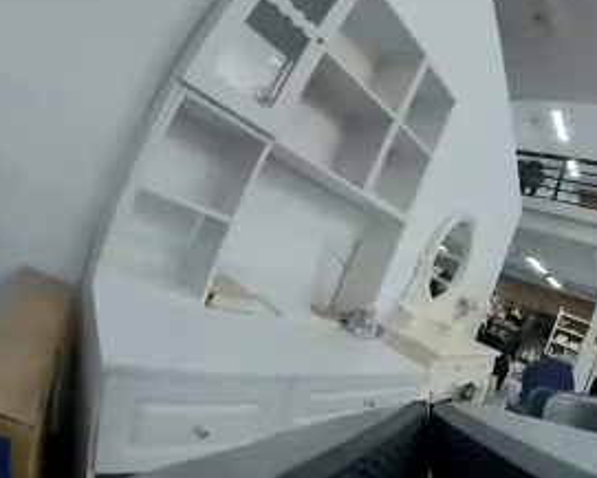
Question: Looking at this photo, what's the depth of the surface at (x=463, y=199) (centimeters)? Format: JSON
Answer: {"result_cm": 198.2}

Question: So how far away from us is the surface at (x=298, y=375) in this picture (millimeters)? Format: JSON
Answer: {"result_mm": 761}

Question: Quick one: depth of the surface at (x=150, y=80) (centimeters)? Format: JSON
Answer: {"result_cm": 96.0}

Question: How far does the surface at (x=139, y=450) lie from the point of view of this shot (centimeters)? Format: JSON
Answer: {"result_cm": 58.6}

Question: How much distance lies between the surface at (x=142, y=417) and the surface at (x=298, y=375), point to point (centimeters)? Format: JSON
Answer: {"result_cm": 34.0}

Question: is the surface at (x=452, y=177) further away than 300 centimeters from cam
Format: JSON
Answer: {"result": false}

